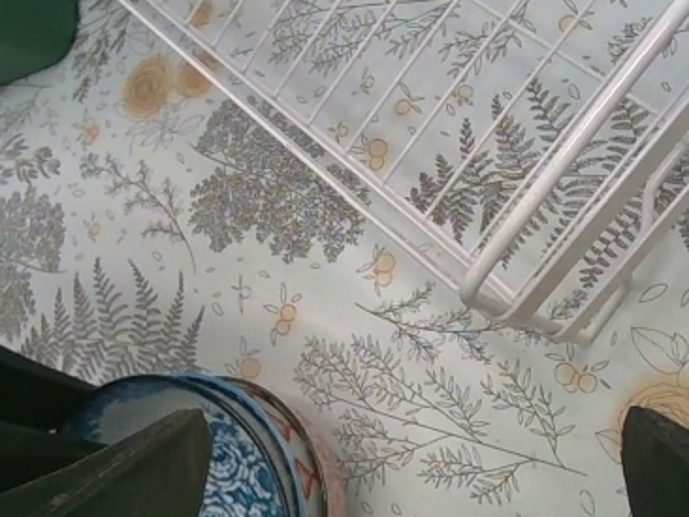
the surface at (273, 288) distance from viewpoint: 39.8cm.
foreground pick, the surface at (625, 235) vs the surface at (290, 64): The surface at (625, 235).
depth of the surface at (377, 141): 38.2cm.
Distance (the surface at (290, 64), the surface at (319, 53)): 1.9cm.
proximity winner the surface at (522, 476) vs the surface at (319, 53): The surface at (522, 476).
the surface at (499, 301) distance from lens: 21.0cm.
